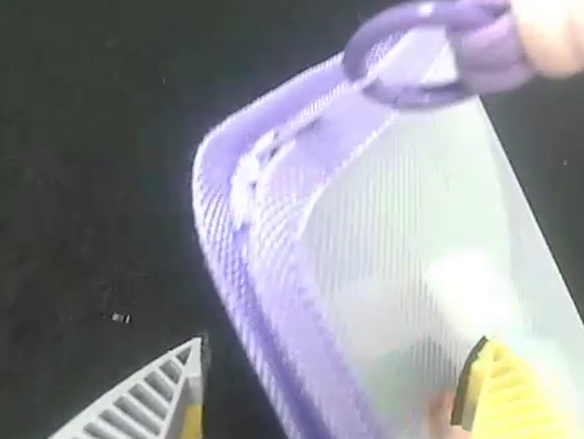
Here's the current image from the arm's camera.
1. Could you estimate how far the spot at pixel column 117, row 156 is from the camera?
26.1 cm
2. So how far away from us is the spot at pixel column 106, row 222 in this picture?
24.3 cm
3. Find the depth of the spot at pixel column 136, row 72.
28.6 cm
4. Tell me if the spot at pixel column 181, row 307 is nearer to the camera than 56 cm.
Yes
